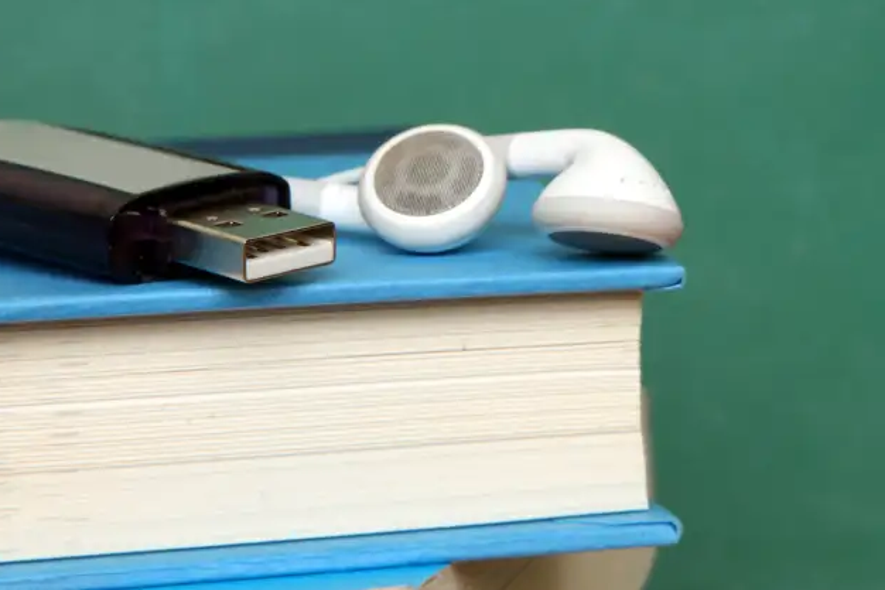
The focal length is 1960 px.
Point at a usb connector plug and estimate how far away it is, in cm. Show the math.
Pixel: (252, 241)
Endpoints: (173, 241), (334, 244)
Size in the image = √((334 - 173)² + (244 - 241)²) = 161 px
Actual size ≈ 2.0 cm
Distance from the camera = focal length · actual size / size in the image = 1960 · 2.0 / 161 = 24.3 cm
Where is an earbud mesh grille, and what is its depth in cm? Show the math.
Pixel: (429, 173)
Endpoints: (375, 188), (481, 159)
Size in the image = √((481 - 375)² + (188 - 159)²) = 110 px
Actual size ≈ 1.5 cm
Distance from the camera = focal length · actual size / size in the image = 1960 · 1.5 / 110 = 26.7 cm
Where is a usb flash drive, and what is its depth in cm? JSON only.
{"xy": [99, 201], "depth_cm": 24.6}
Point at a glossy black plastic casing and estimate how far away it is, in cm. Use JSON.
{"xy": [65, 207], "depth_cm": 24.8}
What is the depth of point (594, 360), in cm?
25.2
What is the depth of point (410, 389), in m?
0.250
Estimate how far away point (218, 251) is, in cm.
24.1
